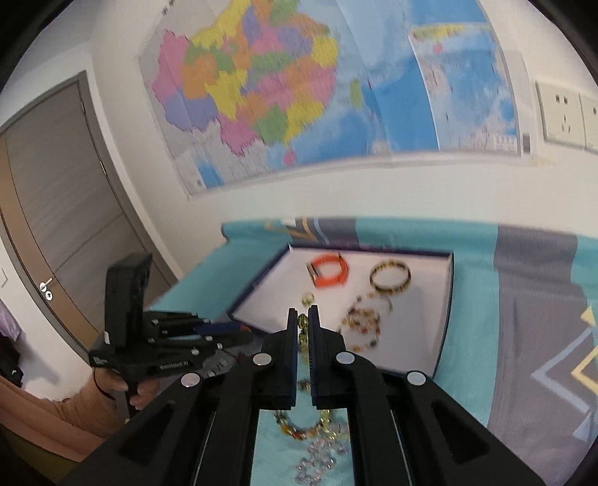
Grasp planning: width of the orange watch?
The real width of the orange watch is roughly 6.1 cm.

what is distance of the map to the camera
In camera coordinates, the map has a depth of 33.2 cm.

